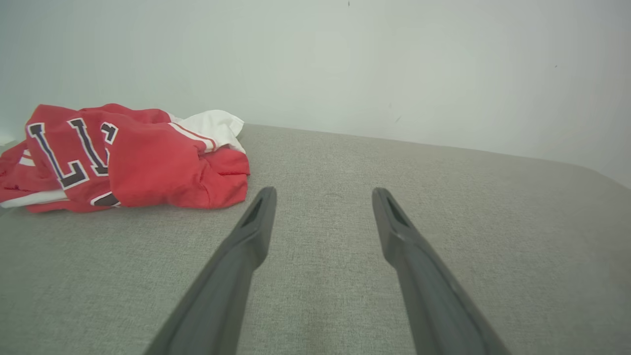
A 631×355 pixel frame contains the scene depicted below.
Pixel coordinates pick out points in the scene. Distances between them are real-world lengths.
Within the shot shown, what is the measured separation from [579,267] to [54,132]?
1.791 ft

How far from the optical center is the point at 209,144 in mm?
276

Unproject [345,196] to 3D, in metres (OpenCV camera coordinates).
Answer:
(0.037, 0.013, 0.294)

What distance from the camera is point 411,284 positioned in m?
0.070

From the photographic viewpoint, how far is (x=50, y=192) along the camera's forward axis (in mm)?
231

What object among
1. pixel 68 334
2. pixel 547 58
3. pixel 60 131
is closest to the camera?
pixel 68 334

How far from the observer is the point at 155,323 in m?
0.171

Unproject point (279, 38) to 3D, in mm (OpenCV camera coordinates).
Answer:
(-89, -357, 565)

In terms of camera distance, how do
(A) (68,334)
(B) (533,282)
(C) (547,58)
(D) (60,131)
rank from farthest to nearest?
(C) (547,58) → (B) (533,282) → (D) (60,131) → (A) (68,334)

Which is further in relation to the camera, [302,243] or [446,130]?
[446,130]

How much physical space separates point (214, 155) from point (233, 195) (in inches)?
2.27

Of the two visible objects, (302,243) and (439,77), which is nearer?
(302,243)

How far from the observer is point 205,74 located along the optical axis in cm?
60.5

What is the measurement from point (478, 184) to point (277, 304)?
337mm

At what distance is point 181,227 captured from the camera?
0.237 meters

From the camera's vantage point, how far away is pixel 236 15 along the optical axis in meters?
0.540

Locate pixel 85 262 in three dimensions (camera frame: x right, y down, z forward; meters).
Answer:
(-0.203, 0.067, 0.199)

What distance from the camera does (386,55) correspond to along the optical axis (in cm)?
58.8

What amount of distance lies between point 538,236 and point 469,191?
0.311 feet

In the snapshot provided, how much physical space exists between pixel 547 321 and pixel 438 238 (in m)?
0.113

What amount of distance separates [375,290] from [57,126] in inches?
12.75

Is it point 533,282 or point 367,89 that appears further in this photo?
point 367,89

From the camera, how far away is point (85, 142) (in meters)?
0.218
